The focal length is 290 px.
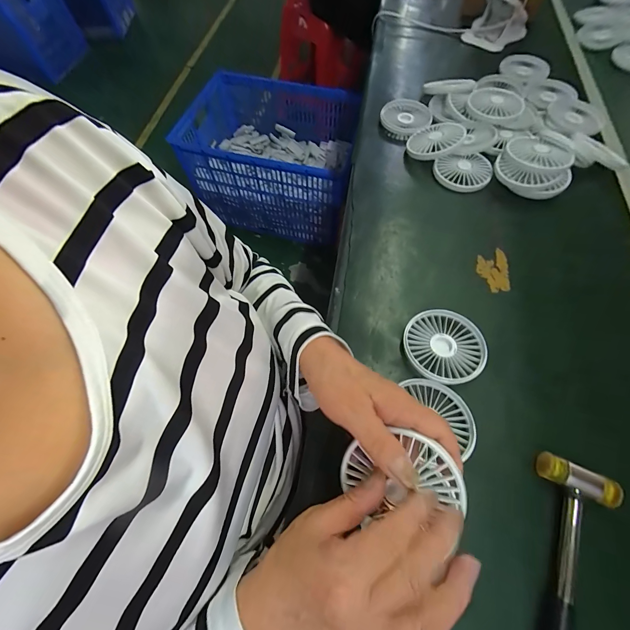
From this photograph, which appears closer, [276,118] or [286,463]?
[286,463]

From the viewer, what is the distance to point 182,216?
22.1 cm

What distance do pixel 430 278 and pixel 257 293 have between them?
0.764 ft

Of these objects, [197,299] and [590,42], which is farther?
[590,42]

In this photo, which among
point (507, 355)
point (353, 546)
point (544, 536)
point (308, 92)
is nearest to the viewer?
point (353, 546)

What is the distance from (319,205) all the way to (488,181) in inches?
27.85

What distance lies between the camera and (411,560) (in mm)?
174

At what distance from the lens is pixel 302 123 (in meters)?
1.20

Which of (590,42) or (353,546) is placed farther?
(590,42)

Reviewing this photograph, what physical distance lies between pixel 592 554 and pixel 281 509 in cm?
52.6

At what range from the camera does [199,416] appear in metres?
0.20

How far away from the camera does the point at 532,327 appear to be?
0.36 meters

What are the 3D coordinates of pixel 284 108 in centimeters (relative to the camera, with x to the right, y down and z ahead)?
(-12.3, -83.0, 117.1)

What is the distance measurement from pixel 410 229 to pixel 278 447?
34.1cm

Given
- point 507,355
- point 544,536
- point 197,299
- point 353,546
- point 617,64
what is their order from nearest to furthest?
1. point 353,546
2. point 197,299
3. point 544,536
4. point 507,355
5. point 617,64

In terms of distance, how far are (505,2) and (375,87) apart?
345 millimetres

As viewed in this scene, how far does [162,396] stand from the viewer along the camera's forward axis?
17.7cm

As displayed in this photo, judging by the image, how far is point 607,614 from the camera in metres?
0.42

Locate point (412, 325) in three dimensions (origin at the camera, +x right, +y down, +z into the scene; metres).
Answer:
(0.117, 0.012, 0.351)

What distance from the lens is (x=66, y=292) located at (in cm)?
14.8

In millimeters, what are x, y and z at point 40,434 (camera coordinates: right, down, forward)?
(-127, 55, 135)

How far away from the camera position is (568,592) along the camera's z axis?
0.783ft

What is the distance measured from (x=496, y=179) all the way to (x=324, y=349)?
1.356 feet
